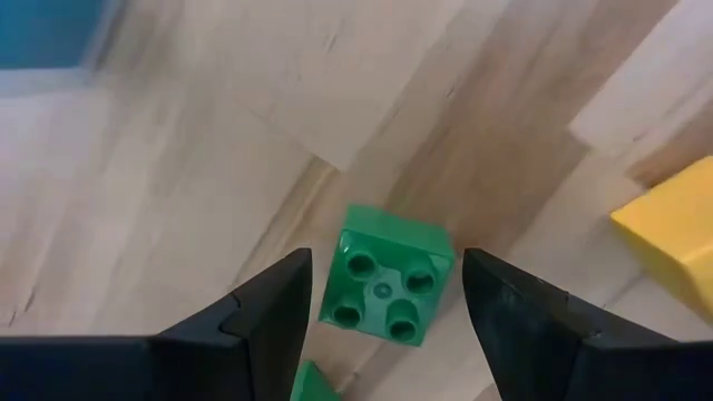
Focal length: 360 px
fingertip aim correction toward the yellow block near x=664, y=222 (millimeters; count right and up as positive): (+66, +21)
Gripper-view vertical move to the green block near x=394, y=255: up
